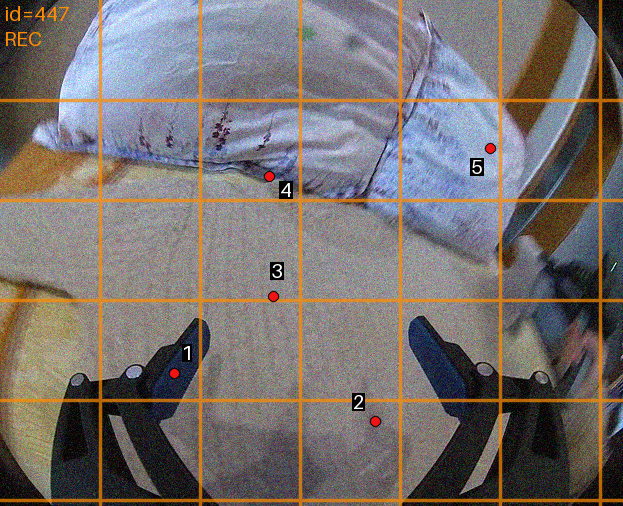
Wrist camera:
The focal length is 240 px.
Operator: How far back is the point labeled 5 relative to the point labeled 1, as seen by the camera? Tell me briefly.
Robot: By about 260 mm.
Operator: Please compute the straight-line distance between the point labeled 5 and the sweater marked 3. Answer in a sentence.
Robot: That's roughly 464 mm.
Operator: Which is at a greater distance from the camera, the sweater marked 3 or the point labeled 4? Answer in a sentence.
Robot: The point labeled 4 is more distant.
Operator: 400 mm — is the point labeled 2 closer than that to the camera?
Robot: yes
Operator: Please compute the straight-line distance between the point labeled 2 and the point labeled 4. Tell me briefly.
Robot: Approximately 295 mm.
